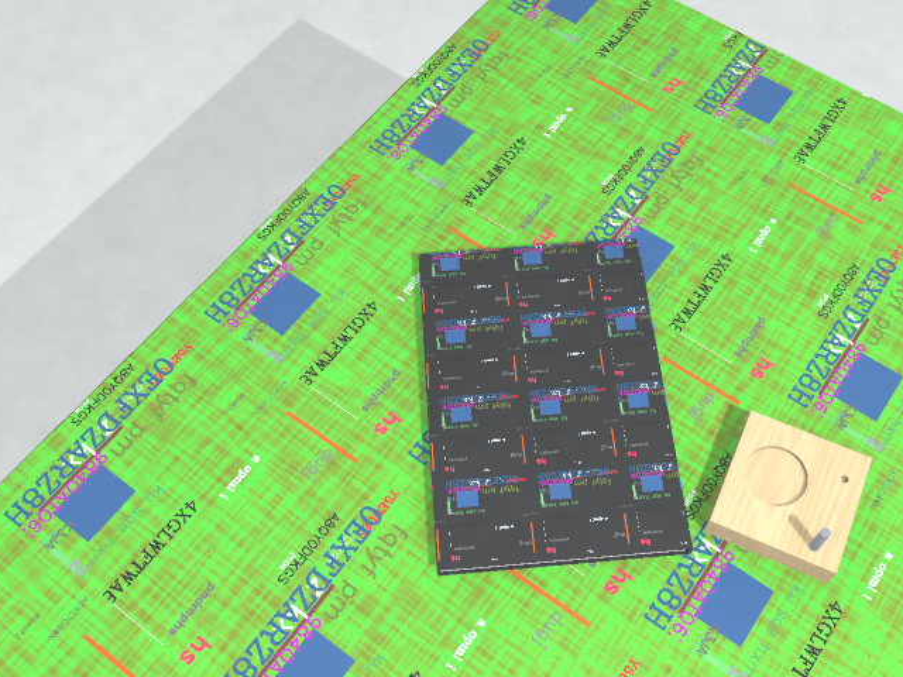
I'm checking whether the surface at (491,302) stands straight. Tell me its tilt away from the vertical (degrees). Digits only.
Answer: 90
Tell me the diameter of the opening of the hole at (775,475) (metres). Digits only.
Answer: 0.036
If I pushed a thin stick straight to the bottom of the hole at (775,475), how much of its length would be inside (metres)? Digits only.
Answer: 0.003
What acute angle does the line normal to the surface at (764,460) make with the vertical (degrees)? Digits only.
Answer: 0
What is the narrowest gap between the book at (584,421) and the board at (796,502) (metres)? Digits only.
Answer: 0.010
